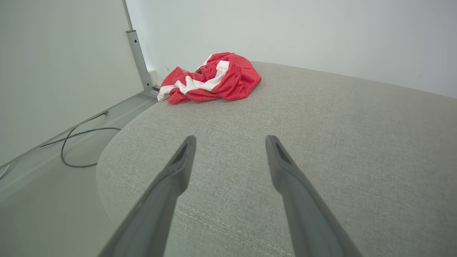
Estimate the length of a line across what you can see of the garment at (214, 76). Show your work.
Physical size ≈ 20.6 cm
Edge pixels: (163, 80), (258, 74)
Size in pixels = √((258 - 163)² + (80 - 74)²) = 95 px
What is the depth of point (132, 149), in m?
0.271
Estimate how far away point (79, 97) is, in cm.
69.9
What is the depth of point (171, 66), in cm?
91.0
